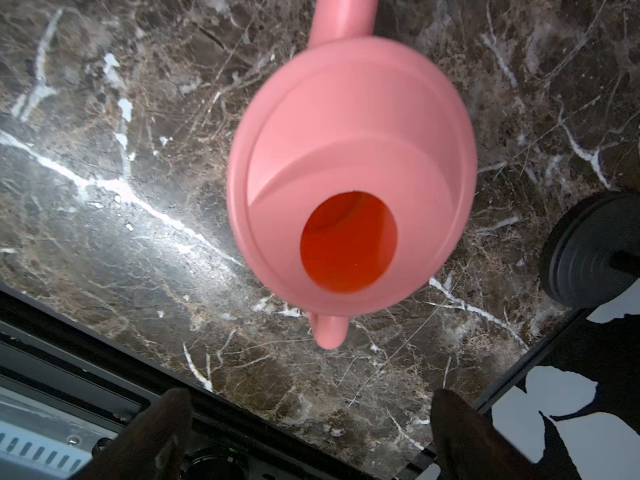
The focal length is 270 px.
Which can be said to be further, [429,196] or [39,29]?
[39,29]

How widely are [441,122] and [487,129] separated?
0.171 meters

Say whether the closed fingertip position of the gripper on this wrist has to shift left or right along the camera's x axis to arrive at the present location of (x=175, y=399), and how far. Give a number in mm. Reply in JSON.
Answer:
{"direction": "left", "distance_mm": 42}

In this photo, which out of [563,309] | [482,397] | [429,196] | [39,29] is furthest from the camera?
[482,397]

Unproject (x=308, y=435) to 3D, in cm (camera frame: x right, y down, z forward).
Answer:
(-1.4, 20.5, 29.7)

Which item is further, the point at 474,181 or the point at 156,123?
the point at 156,123

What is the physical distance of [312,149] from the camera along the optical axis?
0.090 metres

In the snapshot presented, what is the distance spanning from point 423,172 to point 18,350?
325 millimetres

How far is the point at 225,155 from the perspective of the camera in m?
0.197

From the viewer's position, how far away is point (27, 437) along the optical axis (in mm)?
229

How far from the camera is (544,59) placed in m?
0.222

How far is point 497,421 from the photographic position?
0.386 m

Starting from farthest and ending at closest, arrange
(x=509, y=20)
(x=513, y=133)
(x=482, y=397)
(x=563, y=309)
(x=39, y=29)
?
(x=482, y=397), (x=563, y=309), (x=513, y=133), (x=509, y=20), (x=39, y=29)

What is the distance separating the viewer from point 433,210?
0.348ft

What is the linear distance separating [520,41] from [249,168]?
0.244 m

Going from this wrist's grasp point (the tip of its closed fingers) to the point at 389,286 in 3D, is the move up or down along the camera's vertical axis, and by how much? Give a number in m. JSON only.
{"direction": "up", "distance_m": 0.034}

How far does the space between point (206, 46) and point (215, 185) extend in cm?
8.4

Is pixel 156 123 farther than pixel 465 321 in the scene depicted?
No

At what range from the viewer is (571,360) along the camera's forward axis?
36.9cm

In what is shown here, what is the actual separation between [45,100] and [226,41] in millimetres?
121

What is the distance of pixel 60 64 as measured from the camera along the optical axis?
6.39 inches

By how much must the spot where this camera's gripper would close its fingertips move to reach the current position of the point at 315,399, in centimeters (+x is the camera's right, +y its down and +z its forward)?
(-0.1, 10.6, 19.0)

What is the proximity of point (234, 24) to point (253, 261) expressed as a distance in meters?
0.159

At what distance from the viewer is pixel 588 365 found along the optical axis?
0.354m

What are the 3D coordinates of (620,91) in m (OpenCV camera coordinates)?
(0.252, -0.117, 0.243)

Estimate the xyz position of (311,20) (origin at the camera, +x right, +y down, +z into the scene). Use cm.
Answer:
(-0.7, -13.7, 18.3)

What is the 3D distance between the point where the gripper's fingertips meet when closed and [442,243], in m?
0.077
